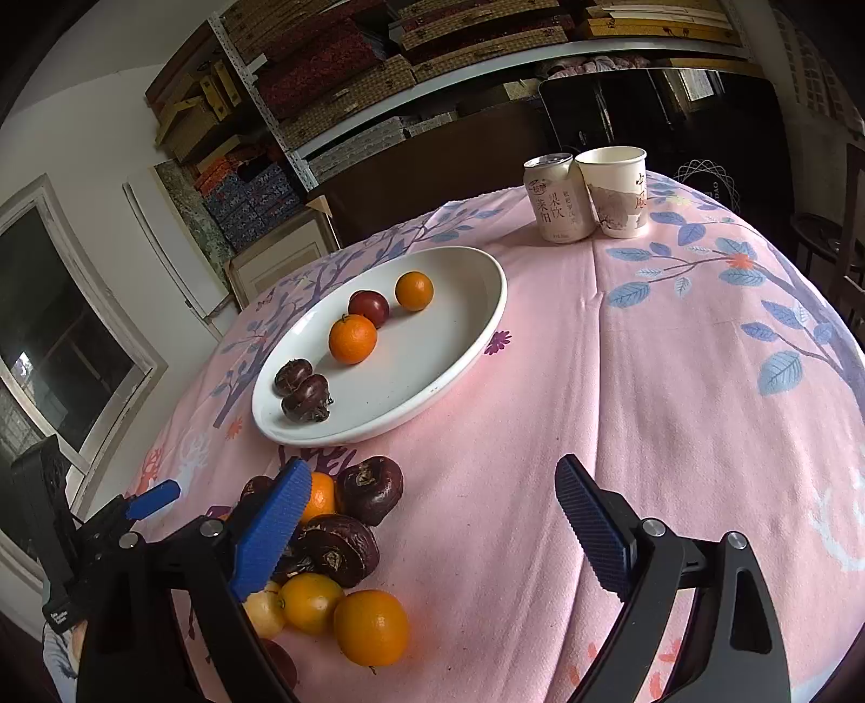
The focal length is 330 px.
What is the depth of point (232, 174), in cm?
113.8
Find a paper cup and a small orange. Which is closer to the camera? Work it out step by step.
Paper cup: at (614, 172), depth ≈ 22.6 cm
Small orange: at (352, 338), depth ≈ 27.9 cm
Comparison: 22.6 < 27.9
Closer: paper cup
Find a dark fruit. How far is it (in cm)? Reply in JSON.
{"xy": [367, 486], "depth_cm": 18.0}
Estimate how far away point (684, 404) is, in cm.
14.4
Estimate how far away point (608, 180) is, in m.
0.237
